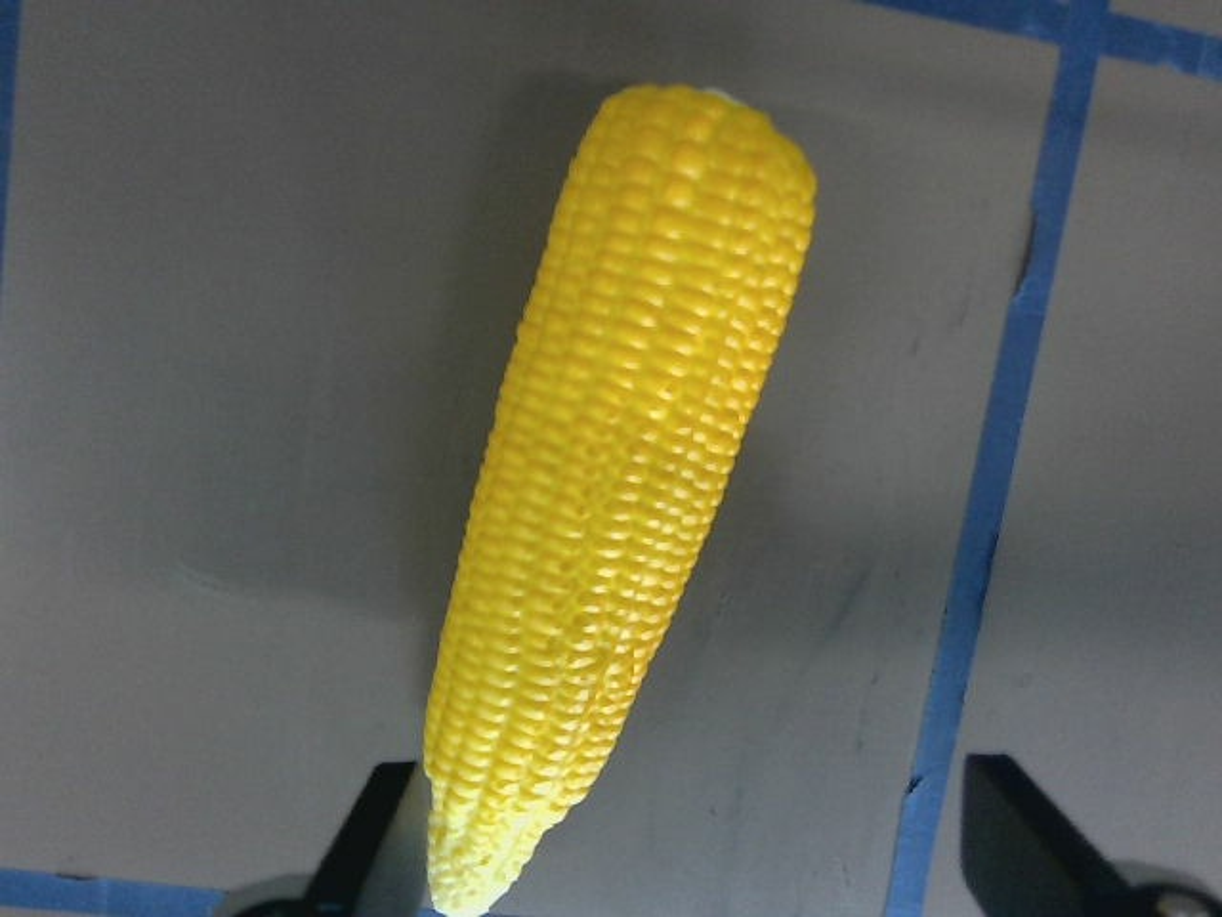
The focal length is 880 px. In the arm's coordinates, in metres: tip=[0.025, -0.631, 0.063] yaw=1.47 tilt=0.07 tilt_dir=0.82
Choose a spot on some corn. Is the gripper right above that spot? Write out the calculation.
Corn: pixel (652, 325)
Where the gripper would land: (652, 661)
Offset right in the picture ≈ -0.004 m
Offset up in the picture ≈ 0.082 m
Picture right, in the arm's axes = (cos(yaw), sin(yaw)) = (cos(1.47), sin(1.47)) = (0.101, 0.995)
Picture up, in the arm's axes = (-sin(yaw), cos(yaw)) = (-0.995, 0.101)
Move = offset right × picture right + offset up × picture up = -0.004 × (0.101, 0.995) + 0.082 × (-0.995, 0.101) = (-0.082, 0.004) m
New position = tip + move = (0.025, -0.631) + (-0.082, 0.004) = (-0.057, -0.627) m
Distance to move = √((-0.082)² + 0.004²) = 0.082 m
Lined up (within 0.02 m)? 0.082 ≥ 0.02, so no
